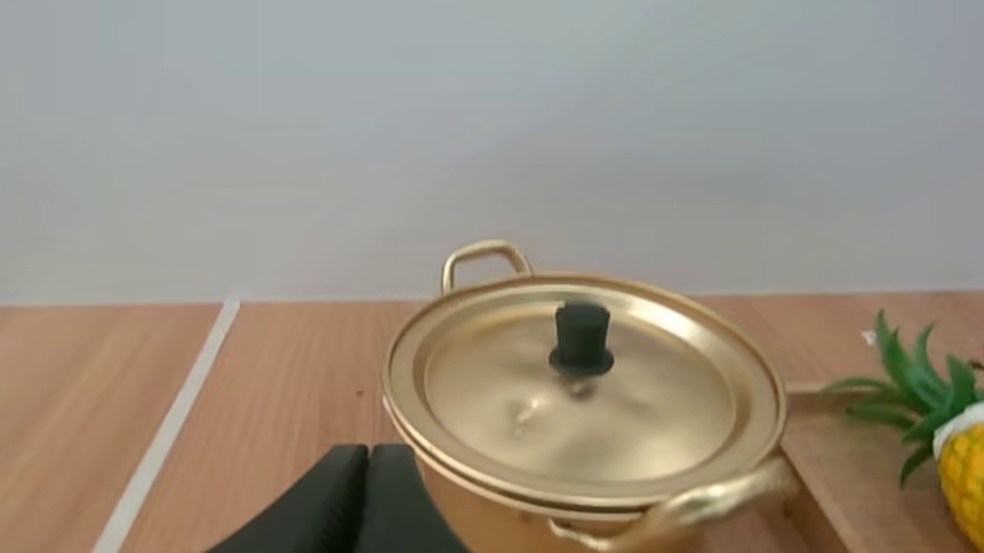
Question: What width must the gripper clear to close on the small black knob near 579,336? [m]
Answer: 0.020

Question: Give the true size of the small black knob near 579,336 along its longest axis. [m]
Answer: 0.032

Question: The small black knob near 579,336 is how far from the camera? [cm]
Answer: 27.5

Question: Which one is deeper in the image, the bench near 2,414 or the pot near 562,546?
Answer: bench

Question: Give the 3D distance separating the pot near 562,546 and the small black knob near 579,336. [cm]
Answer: 8.2

